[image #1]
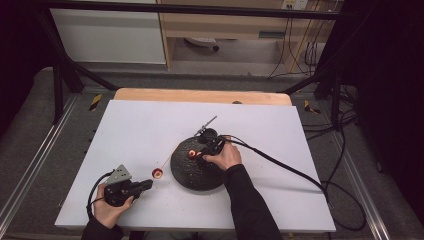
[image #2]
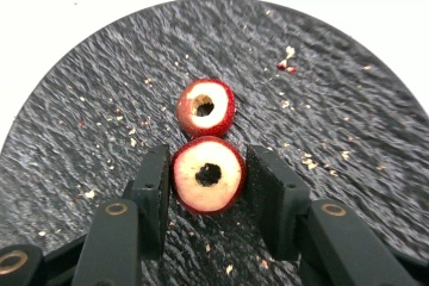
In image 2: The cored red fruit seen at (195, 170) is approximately 1.0in in width.
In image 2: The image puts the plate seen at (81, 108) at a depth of 5.5in.
